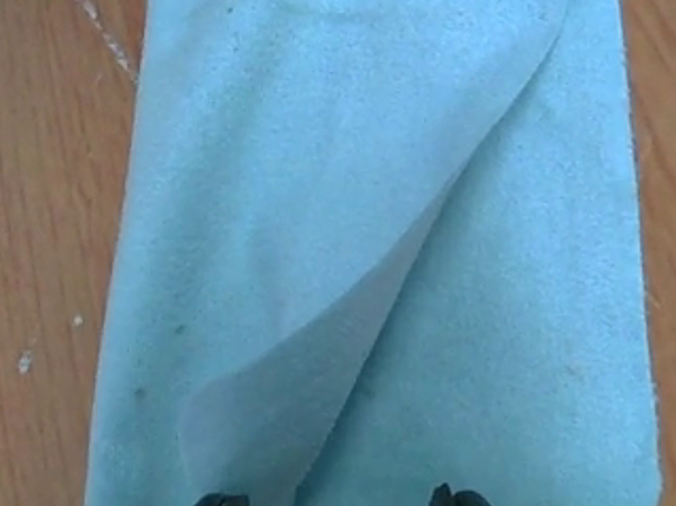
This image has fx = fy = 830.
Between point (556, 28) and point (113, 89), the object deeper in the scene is point (113, 89).
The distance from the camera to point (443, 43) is 10.8 centimeters.
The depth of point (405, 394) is 10.3 centimeters.
